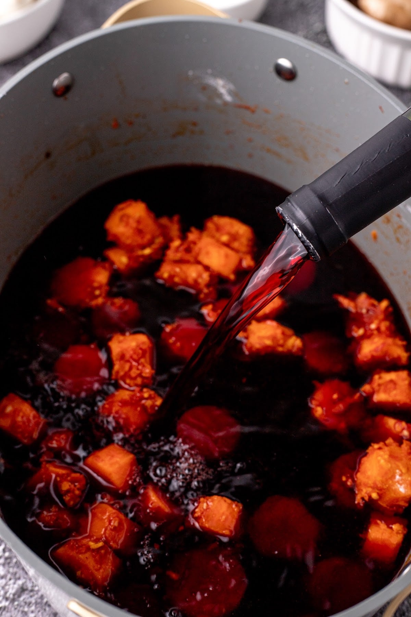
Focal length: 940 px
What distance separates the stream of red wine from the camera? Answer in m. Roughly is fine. That's 0.38 m.
